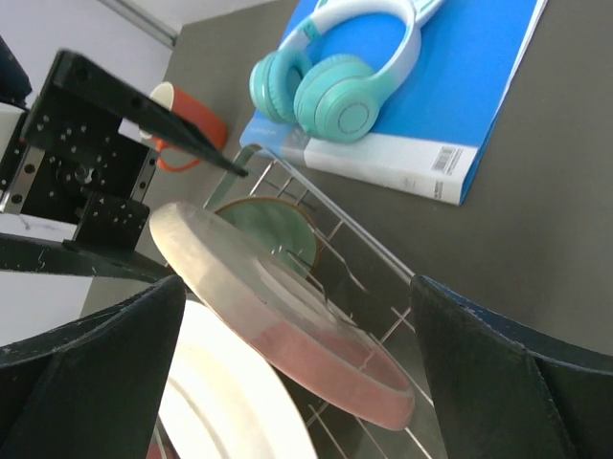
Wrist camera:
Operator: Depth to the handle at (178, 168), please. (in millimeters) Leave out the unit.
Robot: 603
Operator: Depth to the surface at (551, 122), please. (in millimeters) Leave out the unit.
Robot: 296
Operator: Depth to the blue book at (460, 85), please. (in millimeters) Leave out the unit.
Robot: 347
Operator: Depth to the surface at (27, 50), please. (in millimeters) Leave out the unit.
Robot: 657
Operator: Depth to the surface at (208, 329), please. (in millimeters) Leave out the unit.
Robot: 278
